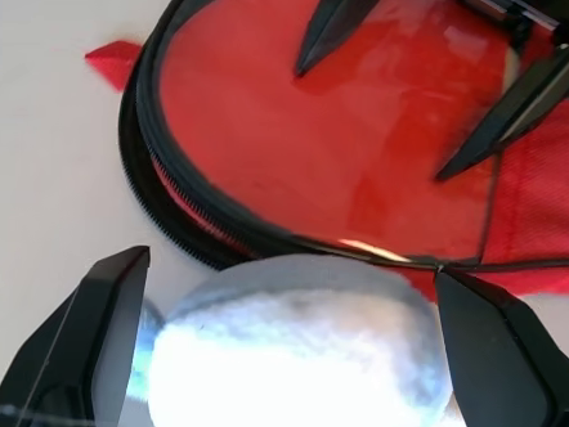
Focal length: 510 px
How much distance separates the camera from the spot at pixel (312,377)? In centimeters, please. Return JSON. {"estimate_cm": 12.1}
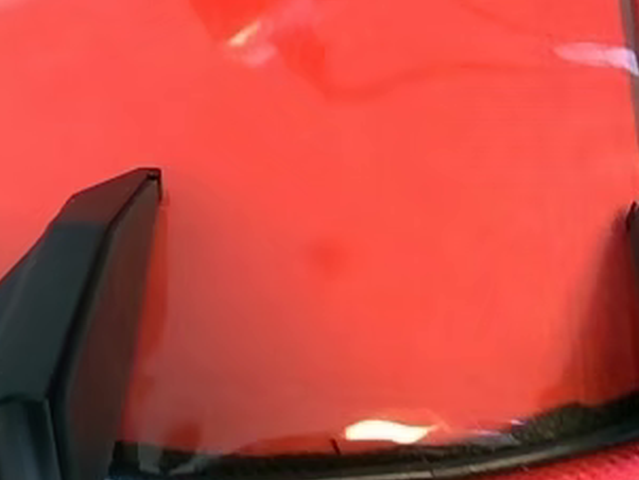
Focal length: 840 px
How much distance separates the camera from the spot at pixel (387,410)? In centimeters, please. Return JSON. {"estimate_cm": 12.0}
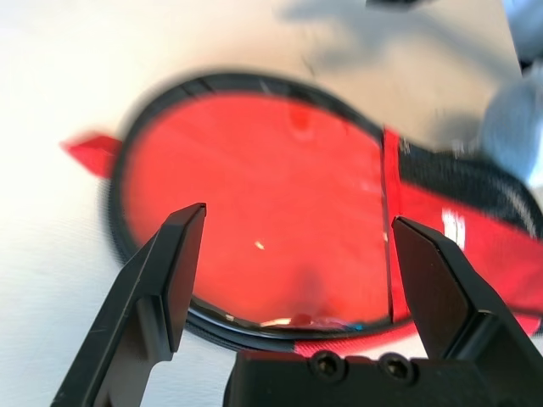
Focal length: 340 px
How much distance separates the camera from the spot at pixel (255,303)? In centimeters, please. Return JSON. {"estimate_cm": 19.8}
